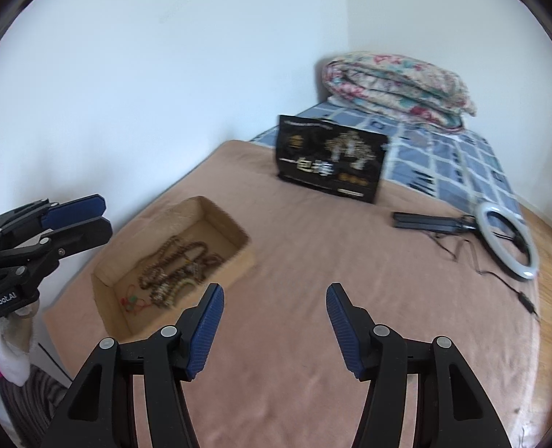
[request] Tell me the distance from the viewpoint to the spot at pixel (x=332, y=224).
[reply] 41.4cm.
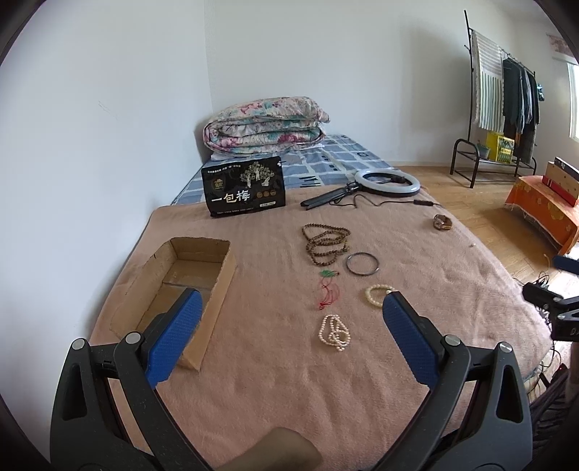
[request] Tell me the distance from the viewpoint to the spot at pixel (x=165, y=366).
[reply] 6.7cm.
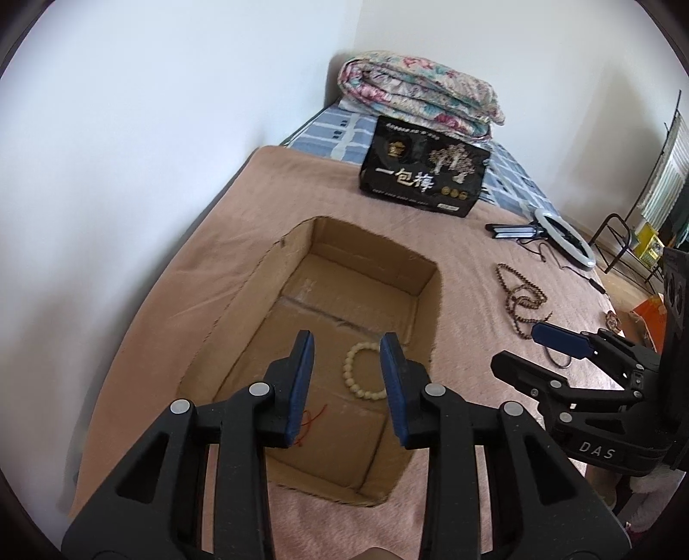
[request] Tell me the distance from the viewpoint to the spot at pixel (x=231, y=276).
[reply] 30.3cm.
